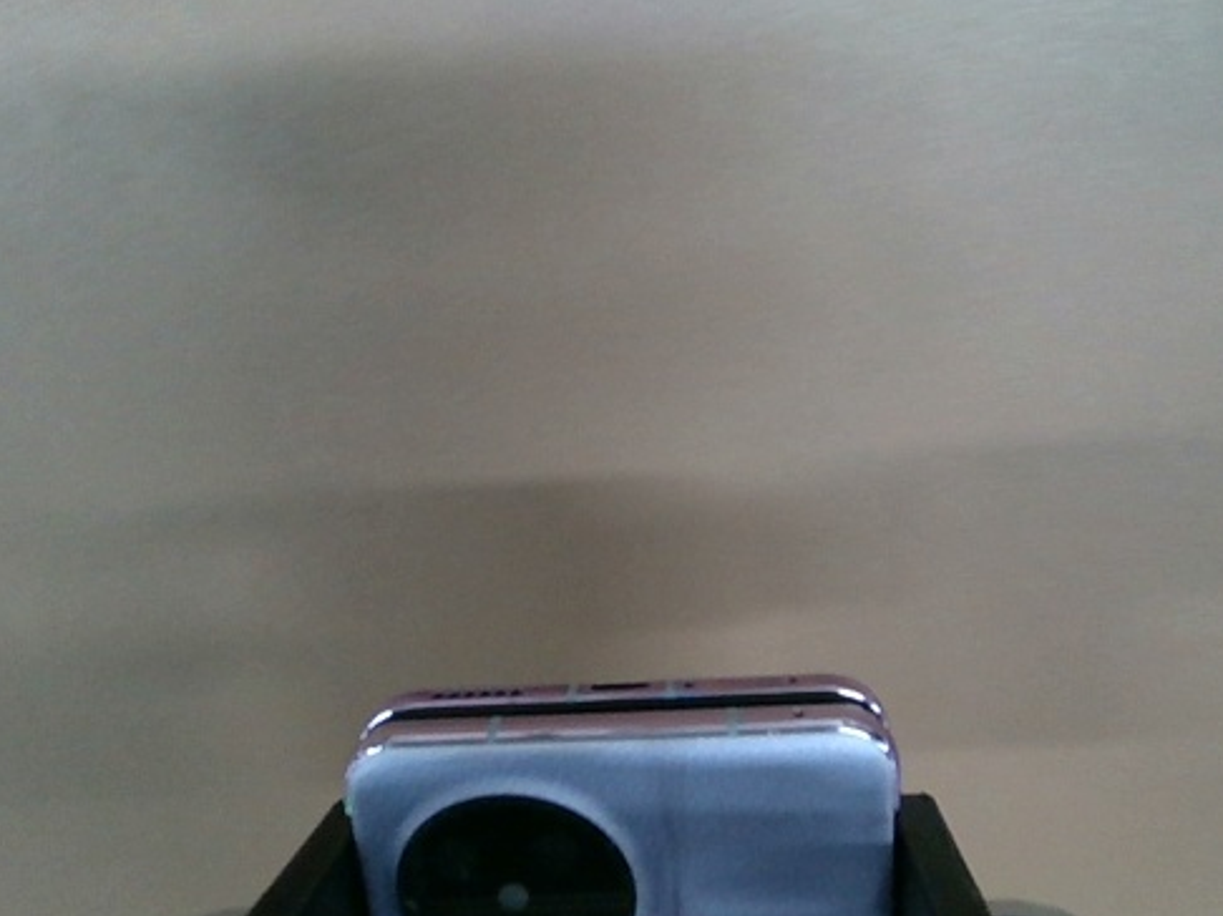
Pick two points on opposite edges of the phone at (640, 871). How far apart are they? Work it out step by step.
Real size: about 7.0 cm
Edges: (366, 871), (892, 871)
Size in the image = 892 - 366 = 526 px
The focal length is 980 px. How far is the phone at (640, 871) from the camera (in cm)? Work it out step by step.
Distance from the camera = focal length * real size / size in the image = 980 * 7.0 / 526 = 13.0 cm
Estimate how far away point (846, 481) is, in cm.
23.5
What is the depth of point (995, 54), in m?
0.196
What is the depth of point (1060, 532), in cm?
24.0
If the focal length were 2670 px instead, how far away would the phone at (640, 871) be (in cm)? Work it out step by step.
Distance from the camera = focal length * real size / size in the image = 2670 * 7.0 / 526 = 35.5 cm
